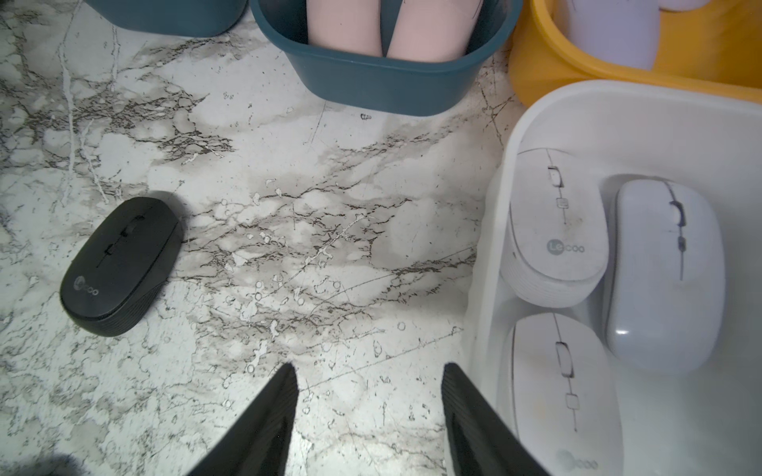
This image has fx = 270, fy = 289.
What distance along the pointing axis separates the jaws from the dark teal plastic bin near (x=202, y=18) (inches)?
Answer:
Roughly 8.2 in.
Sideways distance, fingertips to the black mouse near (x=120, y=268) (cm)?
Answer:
Left: 17.7 cm.
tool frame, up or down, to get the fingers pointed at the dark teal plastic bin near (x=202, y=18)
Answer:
Up.
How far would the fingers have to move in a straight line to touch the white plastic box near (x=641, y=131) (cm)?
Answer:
Roughly 20.2 cm.
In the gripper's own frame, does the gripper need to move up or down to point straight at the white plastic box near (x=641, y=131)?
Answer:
Up.
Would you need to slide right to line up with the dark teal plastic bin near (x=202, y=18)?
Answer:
Nope.
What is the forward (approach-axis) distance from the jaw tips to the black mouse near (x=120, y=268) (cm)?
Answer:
Roughly 9.1 cm.
